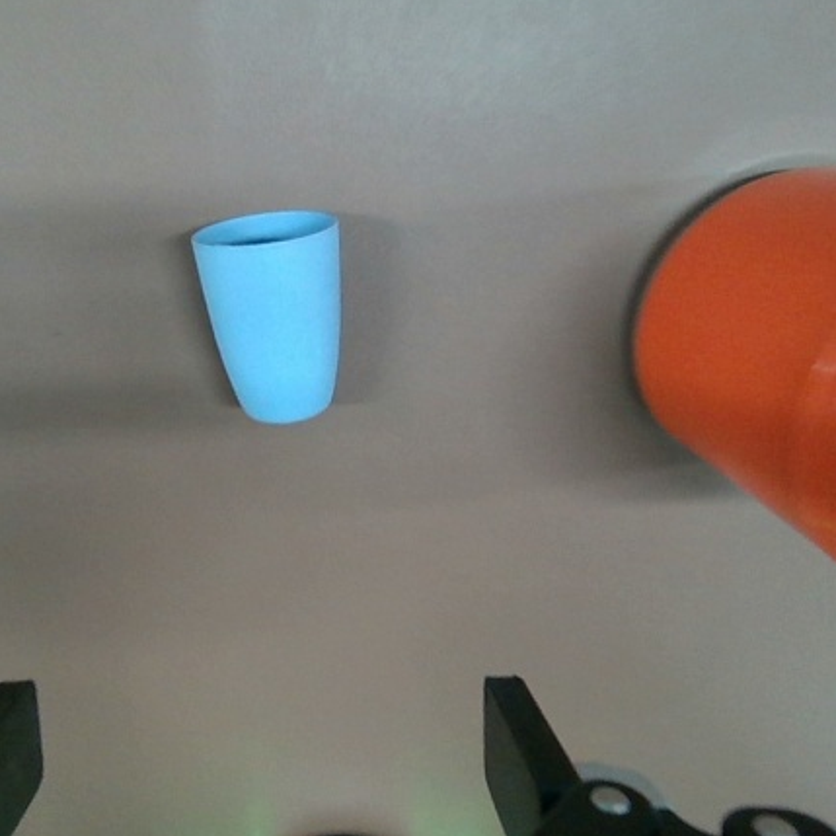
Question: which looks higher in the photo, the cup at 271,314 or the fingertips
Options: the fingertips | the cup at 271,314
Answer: the cup at 271,314

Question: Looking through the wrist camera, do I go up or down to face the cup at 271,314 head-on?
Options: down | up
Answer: up

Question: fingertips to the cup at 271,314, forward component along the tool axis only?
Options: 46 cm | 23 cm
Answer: 23 cm

